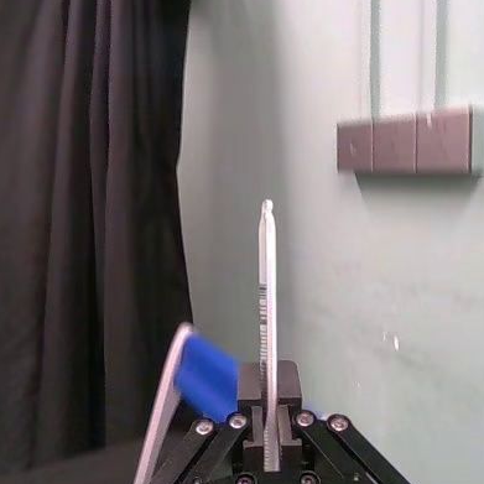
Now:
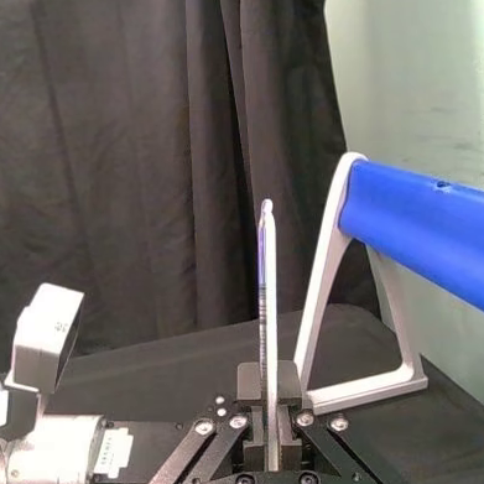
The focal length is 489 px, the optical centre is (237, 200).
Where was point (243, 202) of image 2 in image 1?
[93, 329]
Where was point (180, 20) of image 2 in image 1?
[50, 160]
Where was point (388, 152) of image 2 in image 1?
[223, 286]
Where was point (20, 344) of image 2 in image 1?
out of view
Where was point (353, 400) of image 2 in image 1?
out of view
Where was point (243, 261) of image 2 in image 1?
[87, 385]
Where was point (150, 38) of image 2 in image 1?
[18, 171]
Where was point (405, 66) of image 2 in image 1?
[239, 219]
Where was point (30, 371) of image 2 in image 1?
out of view
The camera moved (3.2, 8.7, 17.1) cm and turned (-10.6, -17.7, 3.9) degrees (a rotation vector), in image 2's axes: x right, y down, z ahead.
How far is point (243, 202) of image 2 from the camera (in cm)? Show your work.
Match in image 1: (93, 329)
Lens distortion: small
Corrected for the turn = (93, 329) rotated by (10.6, 17.7, -3.9) degrees = (256, 236)
Shift in y = 236 - 202 = 34 px
Pixels from centre = 236 - 200 = 36 px
Depth = (focal length · move down - pixels from centre · move ahead) / shift = (489 · 8.7 - 36 · 17.1) / 34 = (4254.3 - 615.6) / 34 = 3638.7 / 34 = 107.0 cm
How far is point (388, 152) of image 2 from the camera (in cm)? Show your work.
Match in image 1: (223, 286)
Lens distortion: small
Corrected for the turn = (223, 286) rotated by (10.6, 17.7, -3.9) degrees = (380, 191)
Shift in y = 191 - 152 = 39 px
Pixels from centre = 191 - 200 = -9 px
Depth = (focal length · move down - pixels from centre · move ahead) / shift = (489 · 8.7 - (-9) · 17.1) / 39 = (4254.3 - (-153.9)) / 39 = 4408.2 / 39 = 113.0 cm
